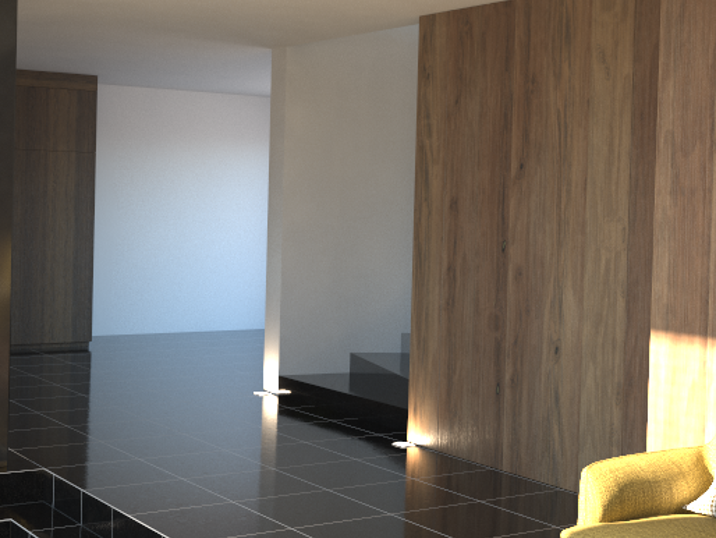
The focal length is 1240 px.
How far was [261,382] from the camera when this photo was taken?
10231 mm

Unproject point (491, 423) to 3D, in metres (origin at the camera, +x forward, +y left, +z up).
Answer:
(7.21, -0.77, -0.89)

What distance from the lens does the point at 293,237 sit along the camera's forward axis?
958 cm

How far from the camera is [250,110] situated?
14126 millimetres

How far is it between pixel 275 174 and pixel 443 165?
2.38 m

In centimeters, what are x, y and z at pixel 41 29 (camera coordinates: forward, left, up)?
(881, 229, 172)

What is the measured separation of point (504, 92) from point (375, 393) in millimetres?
2686

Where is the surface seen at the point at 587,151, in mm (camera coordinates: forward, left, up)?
(6536, -1211, 623)

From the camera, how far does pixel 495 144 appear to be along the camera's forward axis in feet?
23.4

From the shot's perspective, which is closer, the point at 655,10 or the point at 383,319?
the point at 655,10

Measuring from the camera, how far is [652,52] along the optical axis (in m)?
6.15

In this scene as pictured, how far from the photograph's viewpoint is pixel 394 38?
9.77 meters

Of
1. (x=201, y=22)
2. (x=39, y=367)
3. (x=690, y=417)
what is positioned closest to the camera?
(x=690, y=417)

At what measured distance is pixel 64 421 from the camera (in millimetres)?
8241

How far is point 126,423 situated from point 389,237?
2725mm

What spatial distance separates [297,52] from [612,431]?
4.35m

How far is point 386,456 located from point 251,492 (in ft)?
4.07

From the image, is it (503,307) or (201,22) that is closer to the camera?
(503,307)

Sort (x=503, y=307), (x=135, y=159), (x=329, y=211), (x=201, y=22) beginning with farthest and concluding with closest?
(x=135, y=159)
(x=329, y=211)
(x=201, y=22)
(x=503, y=307)

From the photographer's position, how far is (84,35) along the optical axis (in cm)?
907

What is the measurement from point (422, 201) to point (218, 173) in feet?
21.6

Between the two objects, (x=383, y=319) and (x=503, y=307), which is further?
(x=383, y=319)

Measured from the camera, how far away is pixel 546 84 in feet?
22.3
